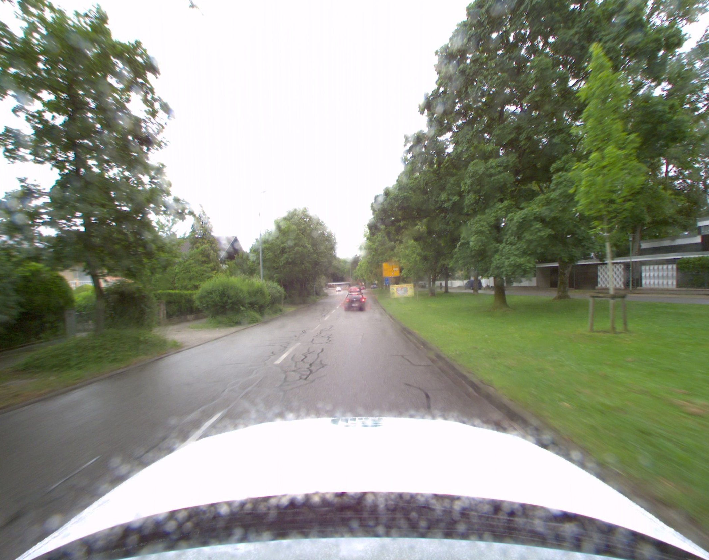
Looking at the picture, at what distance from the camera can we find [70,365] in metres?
7.53

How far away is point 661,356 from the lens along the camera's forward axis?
5848 mm

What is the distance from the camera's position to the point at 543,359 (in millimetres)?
5992

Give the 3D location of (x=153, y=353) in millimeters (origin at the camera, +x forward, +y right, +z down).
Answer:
(9241, -5794, 2121)

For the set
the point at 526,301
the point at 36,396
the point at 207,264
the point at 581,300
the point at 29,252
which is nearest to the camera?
the point at 36,396

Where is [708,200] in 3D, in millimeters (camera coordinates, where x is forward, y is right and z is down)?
(32450, 34690, -7671)

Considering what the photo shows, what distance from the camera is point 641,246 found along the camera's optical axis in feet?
114

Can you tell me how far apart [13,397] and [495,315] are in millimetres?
15880

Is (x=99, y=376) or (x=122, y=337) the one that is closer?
(x=99, y=376)

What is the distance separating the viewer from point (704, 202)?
32.4 meters

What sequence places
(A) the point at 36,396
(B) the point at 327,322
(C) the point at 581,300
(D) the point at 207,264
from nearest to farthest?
(A) the point at 36,396, (B) the point at 327,322, (C) the point at 581,300, (D) the point at 207,264

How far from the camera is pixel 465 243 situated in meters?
14.6

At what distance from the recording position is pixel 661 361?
556 cm

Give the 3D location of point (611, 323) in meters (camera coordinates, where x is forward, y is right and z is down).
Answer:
(10.25, 8.09, 1.37)

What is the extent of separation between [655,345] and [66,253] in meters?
12.8

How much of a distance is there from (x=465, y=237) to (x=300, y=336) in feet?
27.9

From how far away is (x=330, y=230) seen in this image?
42875mm

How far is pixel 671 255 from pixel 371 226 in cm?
2746

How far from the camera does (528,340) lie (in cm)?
827

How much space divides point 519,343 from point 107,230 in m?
10.3

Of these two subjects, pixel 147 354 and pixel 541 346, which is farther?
pixel 147 354

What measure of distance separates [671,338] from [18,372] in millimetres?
14779

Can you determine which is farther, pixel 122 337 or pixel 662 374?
pixel 122 337
